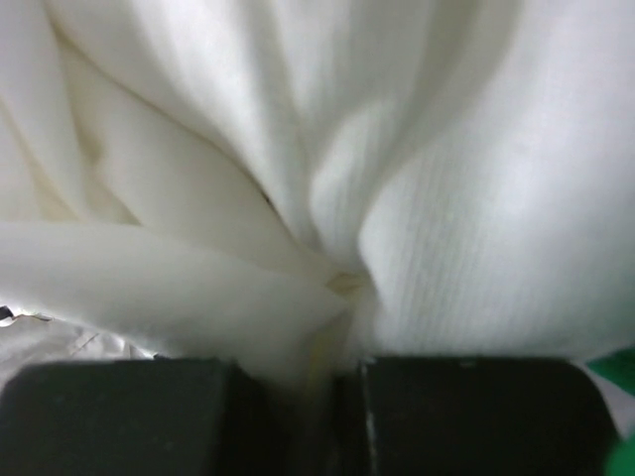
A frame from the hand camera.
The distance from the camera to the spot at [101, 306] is 86 mm.
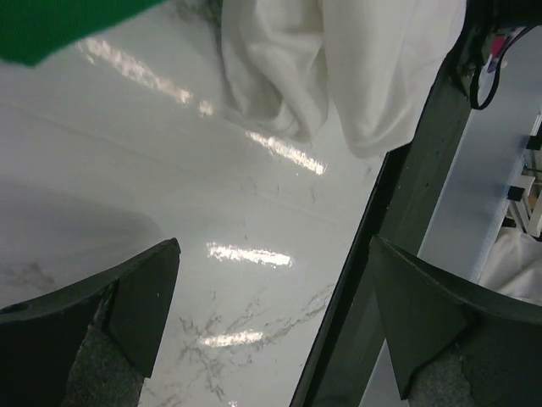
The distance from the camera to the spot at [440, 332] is 85 mm.
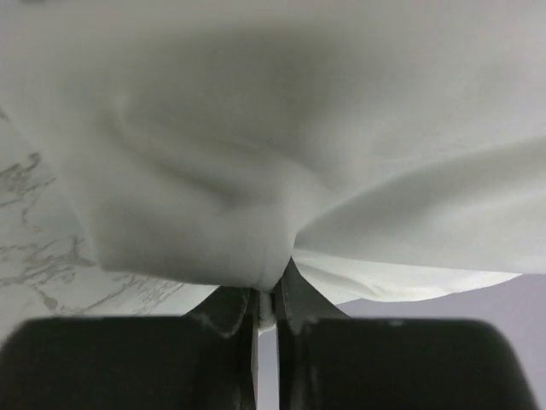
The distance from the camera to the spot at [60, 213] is 74 mm.
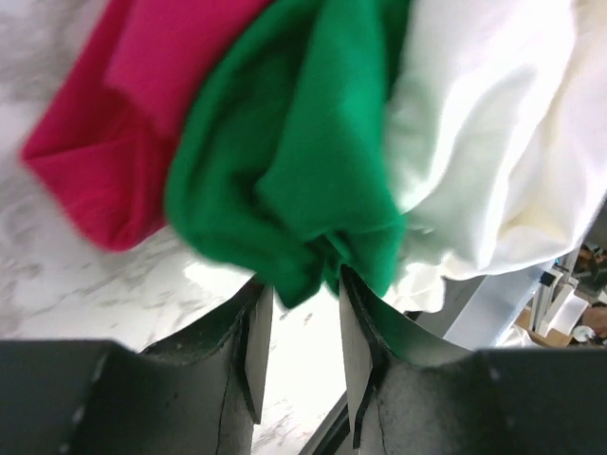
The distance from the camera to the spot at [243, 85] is 93 mm.
